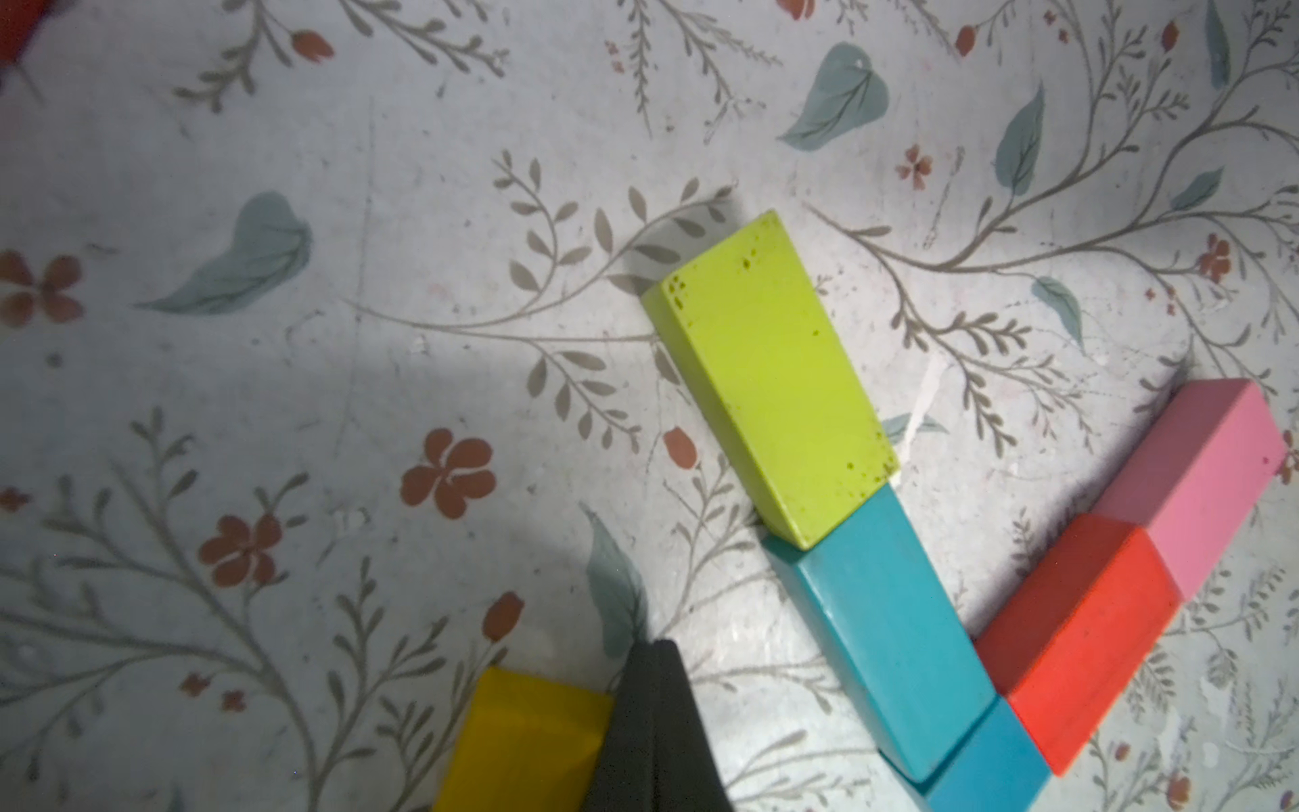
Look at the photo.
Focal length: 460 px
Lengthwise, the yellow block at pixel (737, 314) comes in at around 5.9 cm.
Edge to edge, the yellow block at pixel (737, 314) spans 3.2 cm.
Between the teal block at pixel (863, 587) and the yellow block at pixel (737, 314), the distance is 6.1 cm.
